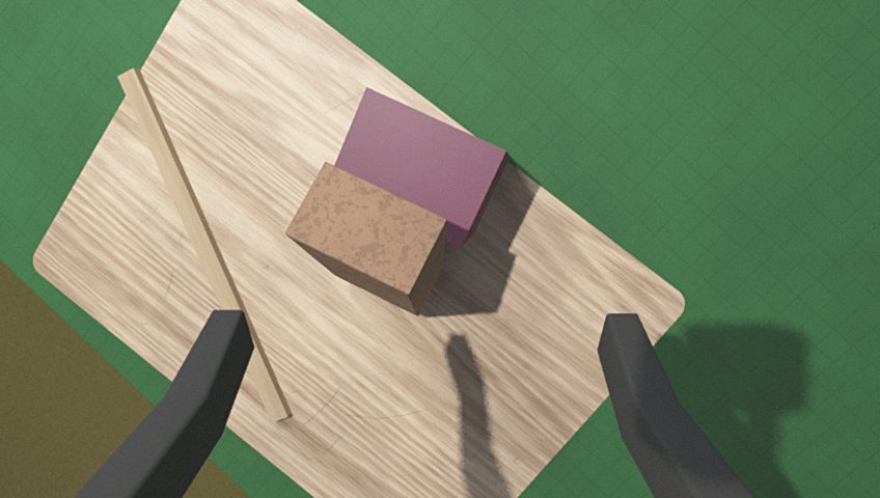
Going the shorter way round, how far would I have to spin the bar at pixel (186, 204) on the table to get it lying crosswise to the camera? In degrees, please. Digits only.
67

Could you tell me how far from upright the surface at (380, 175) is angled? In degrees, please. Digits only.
90

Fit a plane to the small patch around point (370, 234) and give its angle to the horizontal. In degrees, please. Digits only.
21

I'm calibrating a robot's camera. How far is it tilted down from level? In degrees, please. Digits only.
78

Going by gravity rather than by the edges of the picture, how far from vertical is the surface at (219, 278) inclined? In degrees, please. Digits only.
89

